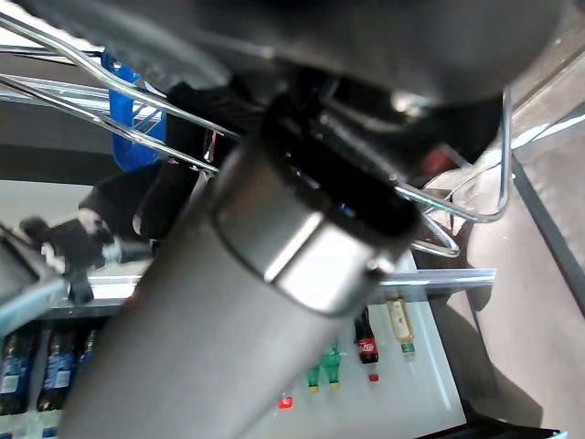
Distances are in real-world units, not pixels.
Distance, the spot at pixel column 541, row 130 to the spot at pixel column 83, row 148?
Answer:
131.9 centimetres
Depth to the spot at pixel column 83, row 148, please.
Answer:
It's roughly 69.3 centimetres from the lens.
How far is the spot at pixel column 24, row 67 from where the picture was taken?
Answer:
About 59.3 centimetres from the camera.
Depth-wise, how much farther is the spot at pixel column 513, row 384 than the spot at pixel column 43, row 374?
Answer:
The spot at pixel column 513, row 384 is farther by 33.8 centimetres.
